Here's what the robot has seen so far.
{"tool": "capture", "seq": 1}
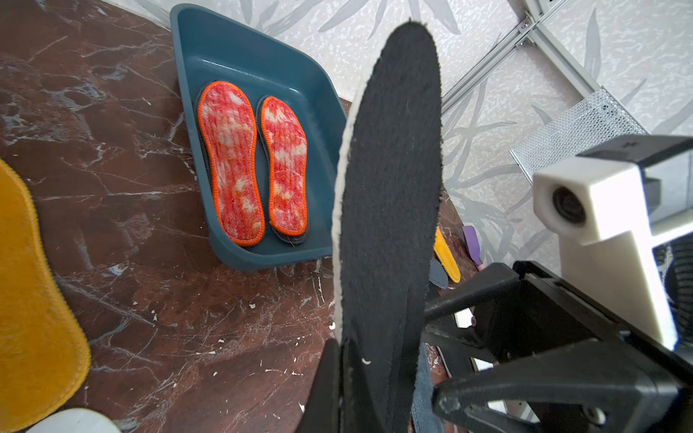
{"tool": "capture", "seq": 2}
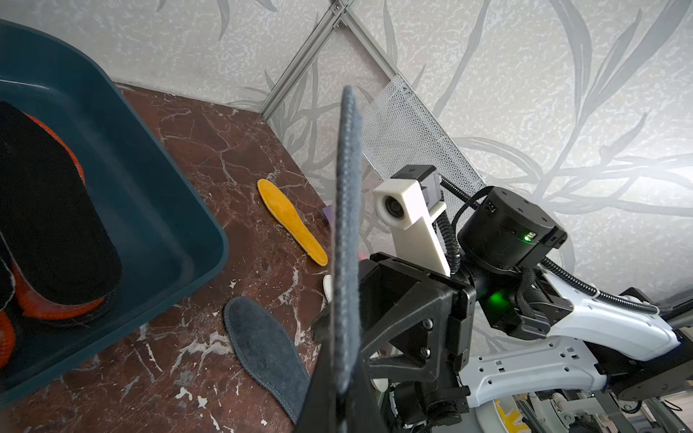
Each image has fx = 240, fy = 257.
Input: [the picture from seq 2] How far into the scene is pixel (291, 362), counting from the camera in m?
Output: 0.371m
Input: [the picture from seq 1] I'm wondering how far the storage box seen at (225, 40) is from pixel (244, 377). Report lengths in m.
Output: 0.420m
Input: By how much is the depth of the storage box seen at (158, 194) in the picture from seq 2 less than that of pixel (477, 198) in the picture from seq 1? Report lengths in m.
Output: 0.392m
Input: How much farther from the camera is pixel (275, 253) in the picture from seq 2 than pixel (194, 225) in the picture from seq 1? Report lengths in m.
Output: 0.208m
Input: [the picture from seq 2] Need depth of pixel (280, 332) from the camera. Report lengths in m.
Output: 0.383m
